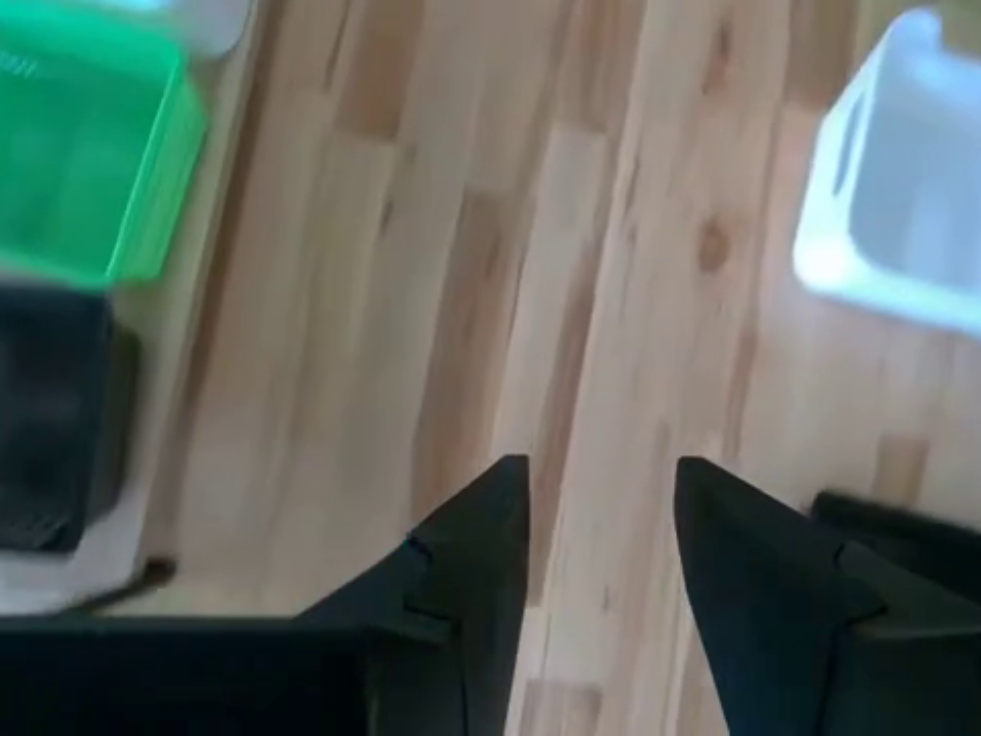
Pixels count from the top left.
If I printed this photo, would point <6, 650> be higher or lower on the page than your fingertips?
In the photo, point <6, 650> appears lower than the fingertips.
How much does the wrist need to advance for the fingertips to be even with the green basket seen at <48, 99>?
277 millimeters in the pointing direction.
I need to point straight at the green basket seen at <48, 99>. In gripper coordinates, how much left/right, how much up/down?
Shift 279 millimeters to the left and 74 millimeters up.
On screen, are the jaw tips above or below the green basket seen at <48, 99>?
The jaw tips appear below the green basket seen at <48, 99> in the frame.
